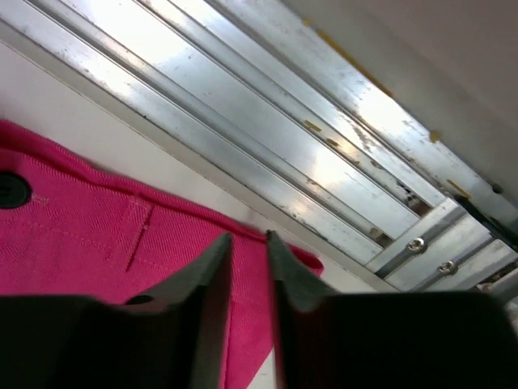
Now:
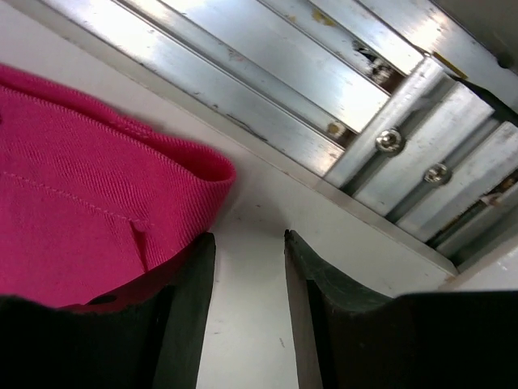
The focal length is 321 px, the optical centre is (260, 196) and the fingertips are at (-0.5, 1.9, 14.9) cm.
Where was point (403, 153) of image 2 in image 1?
[424, 253]
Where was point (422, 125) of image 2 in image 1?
[439, 237]
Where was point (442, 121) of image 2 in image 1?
[454, 236]
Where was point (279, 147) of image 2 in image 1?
[336, 245]
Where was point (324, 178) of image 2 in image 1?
[365, 266]
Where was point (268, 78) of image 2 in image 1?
[332, 197]
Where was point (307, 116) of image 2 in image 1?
[358, 225]
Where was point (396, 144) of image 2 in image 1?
[421, 247]
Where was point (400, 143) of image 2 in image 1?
[423, 247]
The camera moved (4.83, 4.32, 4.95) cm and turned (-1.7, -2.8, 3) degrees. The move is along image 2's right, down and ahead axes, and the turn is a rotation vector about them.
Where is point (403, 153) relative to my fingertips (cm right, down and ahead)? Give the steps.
In image 1: (424, 253)
Lens distortion: small
Corrected for the turn = (424, 253) rotated by (1.7, 2.8, -3) degrees = (446, 235)
Parallax in y = 235 - 153 = 82 px
Pixels from centre = 235 - 196 = 39 px
Depth = (focal length · move down - pixels from centre · move ahead) / parallax = (321 · 4.32 - 39 · 4.95) / 82 = (1386.72 - 193.05) / 82 = 1193.67 / 82 = 14.6 cm
Right of the camera = (x - centre x) · depth / focal length = (403 - 260) · 14.6 / 321 = 6.5 cm
Down from the camera = (y - centre y) · depth / focal length = (153 - 196) · 14.6 / 321 = -2.0 cm
From the fingertips = (right, down, depth) - fingertips = (6.5, -2.0, 14.6) - (-0.5, 1.9, 14.9) = (7.0, -3.9, -0.3) cm
Between the fingers? no
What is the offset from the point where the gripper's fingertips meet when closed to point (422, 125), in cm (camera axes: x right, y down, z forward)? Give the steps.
In image 1: (439, 237)
Lens distortion: small
Corrected for the turn = (439, 237) rotated by (1.7, 2.8, -3) degrees = (461, 218)
Parallax in y = 218 - 125 = 93 px
Pixels from centre = 218 - 196 = 22 px
Depth = (focal length · move down - pixels from centre · move ahead) / parallax = (321 · 4.32 - 22 · 4.95) / 93 = (1386.72 - 108.9) / 93 = 1277.82 / 93 = 13.7 cm
Right of the camera = (x - centre x) · depth / focal length = (422 - 260) · 13.7 / 321 = 6.9 cm
Down from the camera = (y - centre y) · depth / focal length = (125 - 196) · 13.7 / 321 = -3.0 cm
From the fingertips = (right, down, depth) - fingertips = (6.9, -3.0, 13.7) - (-0.5, 1.9, 14.9) = (7.4, -4.9, -1.2) cm
Between the fingers? no
